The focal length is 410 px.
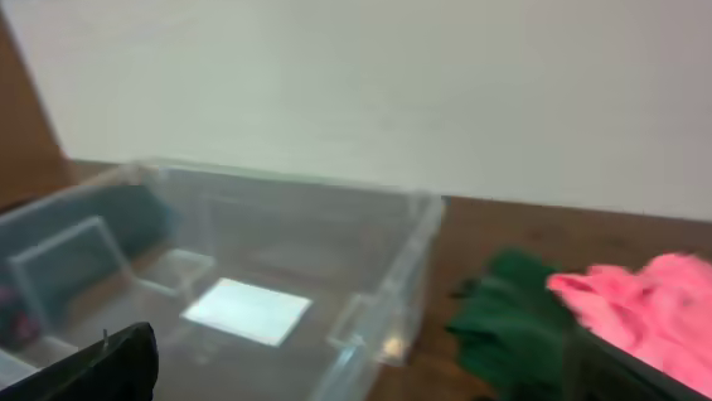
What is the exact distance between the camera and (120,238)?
477mm

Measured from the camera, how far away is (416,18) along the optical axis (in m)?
0.553

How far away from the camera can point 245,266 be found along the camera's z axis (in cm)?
50.7

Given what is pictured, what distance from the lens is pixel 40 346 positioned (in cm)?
40.5

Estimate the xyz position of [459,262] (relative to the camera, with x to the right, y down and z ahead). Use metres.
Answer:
(0.124, 0.075, 0.490)

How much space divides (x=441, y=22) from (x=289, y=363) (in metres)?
0.457

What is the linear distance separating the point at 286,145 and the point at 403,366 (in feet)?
1.540

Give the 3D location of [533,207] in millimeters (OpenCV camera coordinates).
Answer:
(258, 10, 592)

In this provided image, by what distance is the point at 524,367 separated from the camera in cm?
28.7

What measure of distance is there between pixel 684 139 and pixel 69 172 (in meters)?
1.116

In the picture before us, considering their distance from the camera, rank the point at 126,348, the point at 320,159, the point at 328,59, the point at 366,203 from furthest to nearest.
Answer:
1. the point at 320,159
2. the point at 328,59
3. the point at 366,203
4. the point at 126,348

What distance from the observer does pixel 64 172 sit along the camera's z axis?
0.905 m

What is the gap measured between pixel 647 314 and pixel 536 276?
0.281 feet

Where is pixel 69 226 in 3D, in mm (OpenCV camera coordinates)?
(-300, 27, 426)

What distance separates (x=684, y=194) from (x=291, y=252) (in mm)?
508

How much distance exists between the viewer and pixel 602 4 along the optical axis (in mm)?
471

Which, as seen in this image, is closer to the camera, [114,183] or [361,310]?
[361,310]

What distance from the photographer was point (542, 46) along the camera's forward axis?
0.513 metres

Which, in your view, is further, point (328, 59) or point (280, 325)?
point (328, 59)

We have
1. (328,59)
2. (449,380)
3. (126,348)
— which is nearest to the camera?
(126,348)

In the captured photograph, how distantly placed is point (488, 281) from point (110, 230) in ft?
1.355

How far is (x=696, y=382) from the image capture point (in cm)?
27.7

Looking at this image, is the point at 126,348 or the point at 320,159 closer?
the point at 126,348
